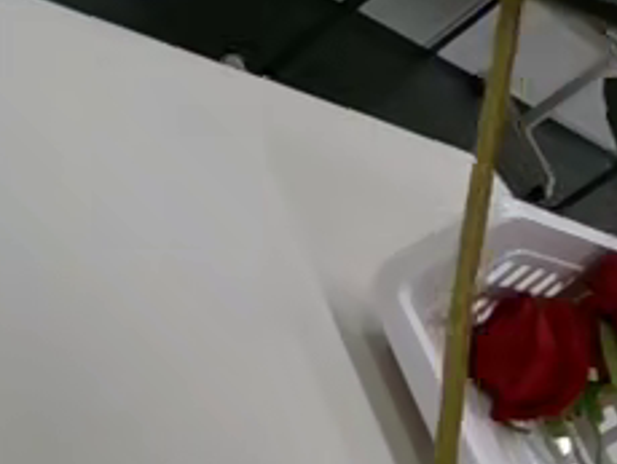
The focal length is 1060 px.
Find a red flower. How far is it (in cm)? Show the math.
Location: (527, 360)
Edges: (535, 299), (535, 419)
Span in pixels = 419 - 299 = 120 px
True span ~ 7.8 cm
Distance from the camera = focal length * true span / span in pixels = 1060 * 7.8 / 120 = 68.9 cm
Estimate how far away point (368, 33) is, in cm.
345.5
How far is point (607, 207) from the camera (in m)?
4.588
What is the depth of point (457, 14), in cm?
370.8
